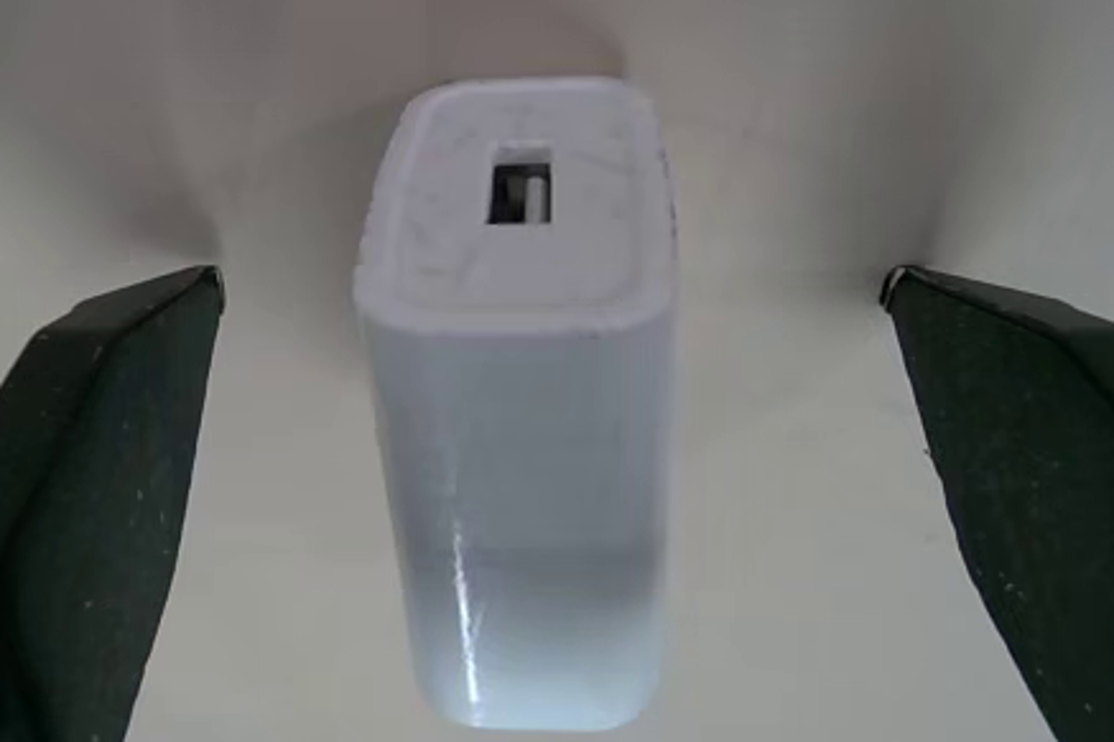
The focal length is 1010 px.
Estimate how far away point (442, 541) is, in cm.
8.4
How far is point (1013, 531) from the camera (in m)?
0.079
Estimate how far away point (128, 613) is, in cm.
7.6
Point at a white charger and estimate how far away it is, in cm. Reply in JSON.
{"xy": [518, 376], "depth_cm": 7.4}
